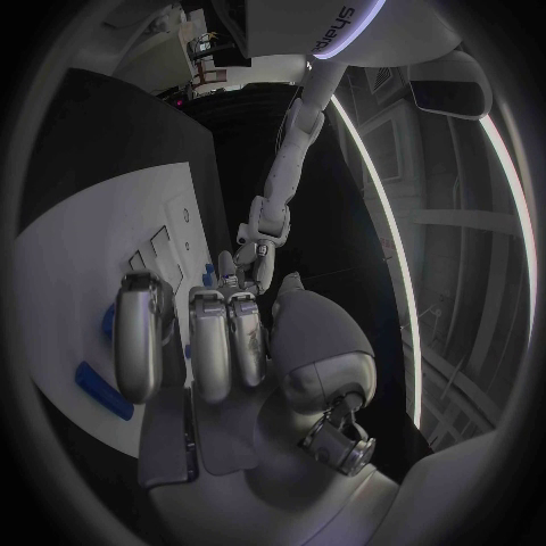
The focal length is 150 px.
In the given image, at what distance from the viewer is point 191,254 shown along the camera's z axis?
27.3 cm

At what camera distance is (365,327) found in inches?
35.68

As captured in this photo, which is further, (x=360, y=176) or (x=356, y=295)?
(x=360, y=176)

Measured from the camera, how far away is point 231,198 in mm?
972

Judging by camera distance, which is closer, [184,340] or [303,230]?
[184,340]

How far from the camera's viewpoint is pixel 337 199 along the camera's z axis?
1046 millimetres

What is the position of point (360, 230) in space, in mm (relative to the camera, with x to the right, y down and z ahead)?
(680, -256, 1020)

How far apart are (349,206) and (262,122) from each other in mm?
932

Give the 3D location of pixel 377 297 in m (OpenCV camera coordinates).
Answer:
(0.775, 0.142, 0.940)

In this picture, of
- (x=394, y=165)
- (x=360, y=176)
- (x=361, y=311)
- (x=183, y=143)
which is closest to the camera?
(x=183, y=143)

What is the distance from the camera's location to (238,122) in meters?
1.07

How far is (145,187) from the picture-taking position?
0.466 feet

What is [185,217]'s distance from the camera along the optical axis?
26.2 centimetres

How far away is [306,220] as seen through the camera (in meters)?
1.00

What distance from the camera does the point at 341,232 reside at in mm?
1003

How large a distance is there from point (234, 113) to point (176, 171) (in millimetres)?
1295

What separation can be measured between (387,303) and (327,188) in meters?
0.83

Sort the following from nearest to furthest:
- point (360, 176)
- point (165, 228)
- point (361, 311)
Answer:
point (165, 228)
point (361, 311)
point (360, 176)

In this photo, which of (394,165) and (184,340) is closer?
(184,340)

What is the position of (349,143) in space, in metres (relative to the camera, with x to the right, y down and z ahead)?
(1.444, -1.860, 2.169)

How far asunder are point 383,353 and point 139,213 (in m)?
1.38

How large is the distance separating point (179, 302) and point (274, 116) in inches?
57.06

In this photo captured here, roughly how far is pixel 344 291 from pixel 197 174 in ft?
3.12
